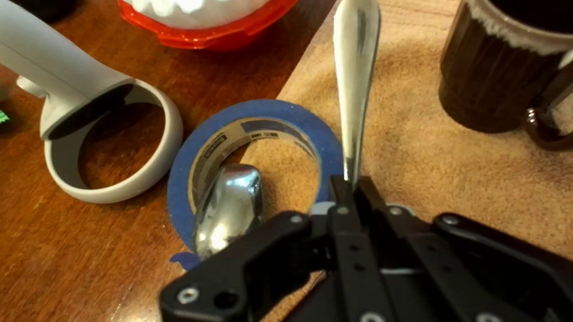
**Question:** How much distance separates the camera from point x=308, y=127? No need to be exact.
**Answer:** approximately 20 centimeters

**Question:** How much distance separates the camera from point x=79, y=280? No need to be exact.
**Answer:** approximately 21 centimeters

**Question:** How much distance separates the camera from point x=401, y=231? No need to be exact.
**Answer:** approximately 11 centimeters

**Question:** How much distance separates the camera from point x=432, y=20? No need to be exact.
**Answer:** approximately 25 centimeters

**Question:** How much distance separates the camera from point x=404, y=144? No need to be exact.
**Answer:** approximately 21 centimeters

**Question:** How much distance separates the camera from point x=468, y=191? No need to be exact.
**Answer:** approximately 20 centimeters

